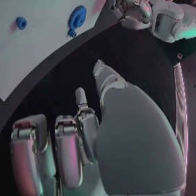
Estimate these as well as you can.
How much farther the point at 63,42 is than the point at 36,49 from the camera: 9 cm.
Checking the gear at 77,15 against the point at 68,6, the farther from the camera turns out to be the gear at 77,15.
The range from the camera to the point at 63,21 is 20 cm.
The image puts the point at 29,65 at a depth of 19 cm.
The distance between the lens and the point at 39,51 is 20 cm.
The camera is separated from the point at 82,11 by 22 cm.
